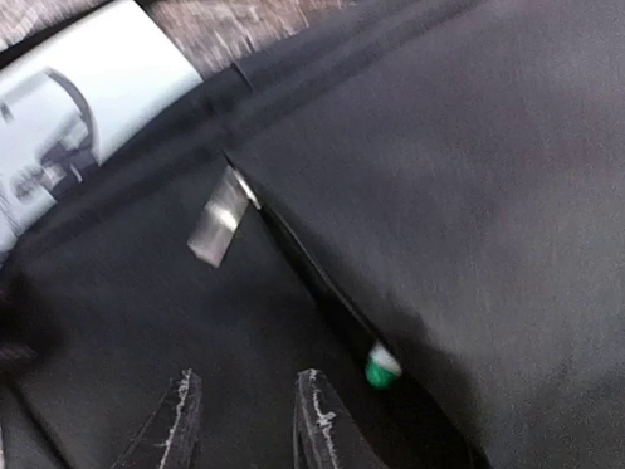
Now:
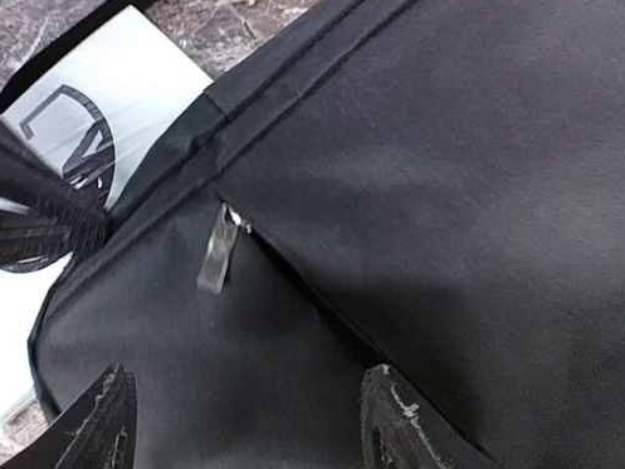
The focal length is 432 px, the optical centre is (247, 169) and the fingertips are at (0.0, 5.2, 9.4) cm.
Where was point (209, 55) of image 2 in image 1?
[205, 60]
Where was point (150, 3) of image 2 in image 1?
[149, 0]
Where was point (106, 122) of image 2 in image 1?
[90, 110]
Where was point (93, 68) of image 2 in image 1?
[83, 56]
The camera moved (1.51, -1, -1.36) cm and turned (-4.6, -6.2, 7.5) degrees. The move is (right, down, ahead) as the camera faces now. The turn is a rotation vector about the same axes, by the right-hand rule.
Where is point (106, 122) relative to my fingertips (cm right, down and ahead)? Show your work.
Same point in image 1: (90, 110)
Lens distortion: too large to triangulate
Depth by eye ≈ 21.7 cm
Right of the camera ≈ -7.4 cm
Down from the camera ≈ -2.5 cm
Offset = (right, down, depth) - fingertips = (-7.4, -2.5, 21.7) - (0.0, 5.2, 9.4) = (-7.4, -7.7, 12.3) cm
Between the fingers? no
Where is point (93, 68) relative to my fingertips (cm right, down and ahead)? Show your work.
Same point in image 1: (83, 56)
Lens distortion: large, but it mostly cancels out here
With the camera's turn undone = (83, 56) rotated by (4.6, 6.2, -7.5) degrees = (116, 42)
Disparity in y = 42 - 68 = -26 px
Pixels from centre = 42 - 169 = -127 px
Depth = (focal length * move down - pixels from centre * move ahead) / disparity = (432 * (-1) - (-127) * (-1.36)) / (-26) = (-432 - 172.72) / (-26) = -604.72 / (-26) = 23.3 cm
Right of the camera ≈ -8.9 cm
Down from the camera ≈ -5.8 cm
Offset = (right, down, depth) - fingertips = (-8.9, -5.8, 23.3) - (0.0, 5.2, 9.4) = (-8.9, -11.0, 13.9) cm
Between the fingers? no
